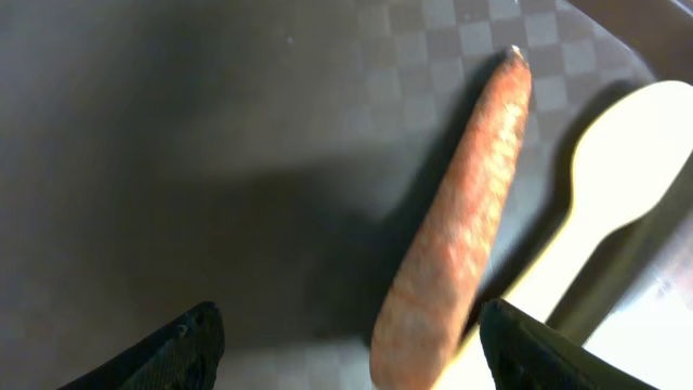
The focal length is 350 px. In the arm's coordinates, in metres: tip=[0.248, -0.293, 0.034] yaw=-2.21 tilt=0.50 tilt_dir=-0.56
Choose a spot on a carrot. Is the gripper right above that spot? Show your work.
Carrot: pixel (425, 312)
Going straight down, the gripper lands at: (351, 285)
Offset right in the image: about 0.025 m
Offset up in the image: about -0.004 m
Image right, in the arm's axes = (cos(yaw), sin(yaw)) = (cos(-2.21), sin(-2.21)) = (-0.597, -0.803)
Image up, in the arm's axes = (-sin(yaw), cos(yaw)) = (0.803, -0.597)
Move = offset right * image right + offset up * image up = 0.025 * (-0.597, -0.803) + (-0.004) * (0.803, -0.597) = (-0.018, -0.018) m
New position = tip + move = (0.248, -0.293) + (-0.018, -0.018) = (0.230, -0.311) m
Distance to move = sqrt((-0.018)^2 + (-0.018)^2) = 0.025 m
Lined up (within 0.02 m)? 0.025 >= 0.02, so no
